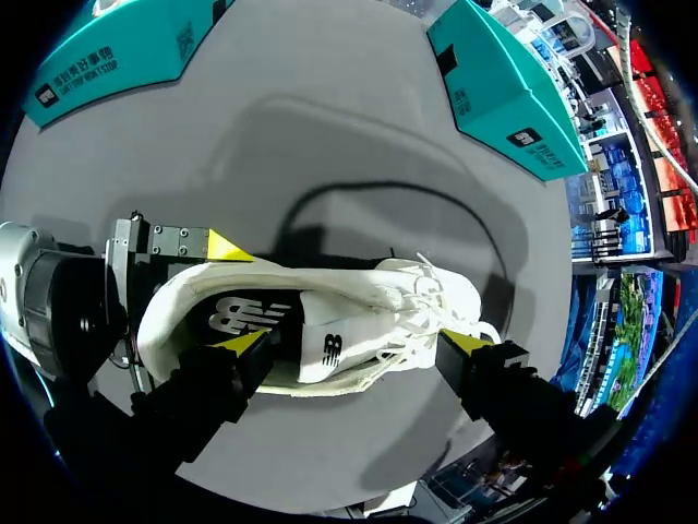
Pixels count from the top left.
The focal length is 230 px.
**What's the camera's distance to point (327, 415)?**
About 20.5 centimetres

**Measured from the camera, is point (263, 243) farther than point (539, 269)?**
No

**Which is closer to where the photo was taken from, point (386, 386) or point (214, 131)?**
Point (214, 131)

